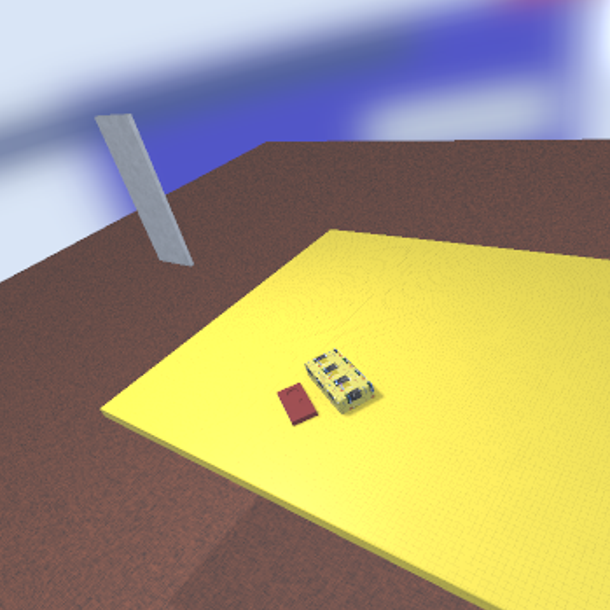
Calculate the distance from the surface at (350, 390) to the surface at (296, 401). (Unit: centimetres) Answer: 12.9
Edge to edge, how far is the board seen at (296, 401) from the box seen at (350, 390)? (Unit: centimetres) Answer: 2.8
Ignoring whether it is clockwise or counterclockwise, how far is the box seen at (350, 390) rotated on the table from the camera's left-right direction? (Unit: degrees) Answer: 65
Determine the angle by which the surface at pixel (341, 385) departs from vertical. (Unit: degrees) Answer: 90
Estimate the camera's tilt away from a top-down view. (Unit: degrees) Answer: 60
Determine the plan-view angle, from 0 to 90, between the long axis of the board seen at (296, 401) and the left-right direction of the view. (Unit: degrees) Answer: 71
